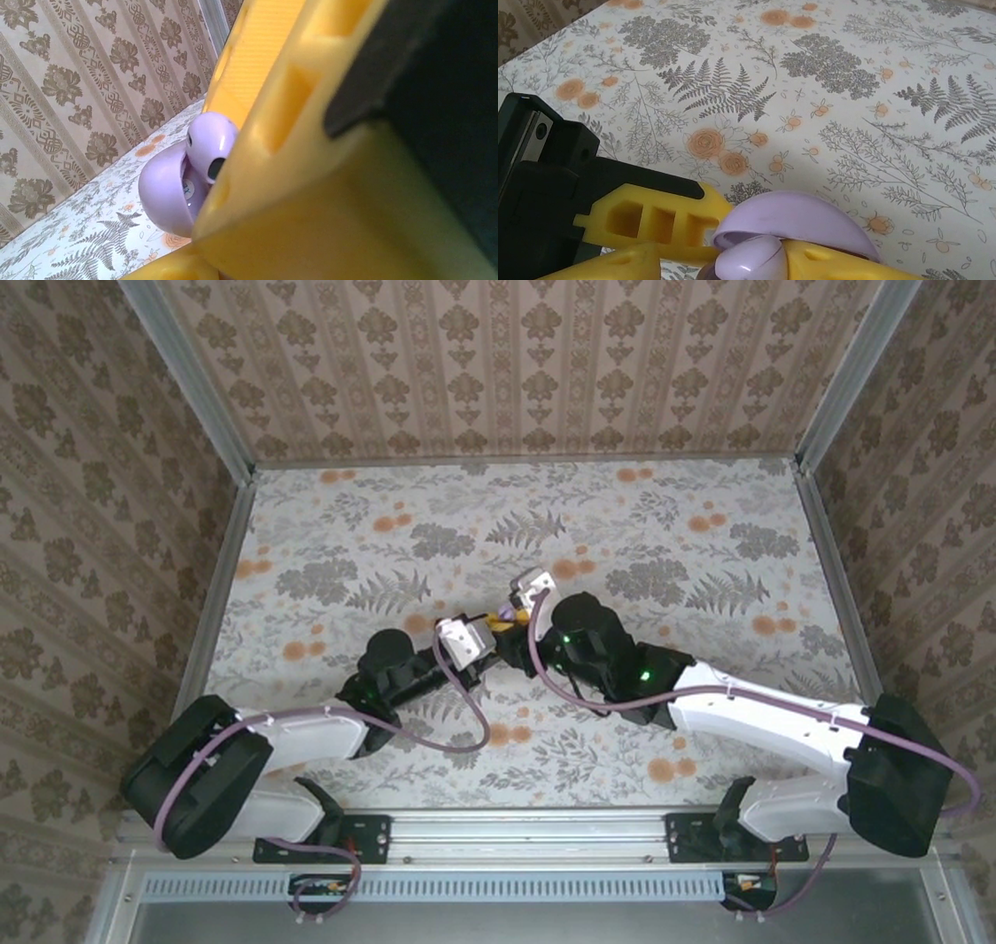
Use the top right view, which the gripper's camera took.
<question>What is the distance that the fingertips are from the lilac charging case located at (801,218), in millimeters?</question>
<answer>~24 mm</answer>
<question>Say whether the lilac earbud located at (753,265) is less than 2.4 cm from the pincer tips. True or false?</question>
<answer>True</answer>
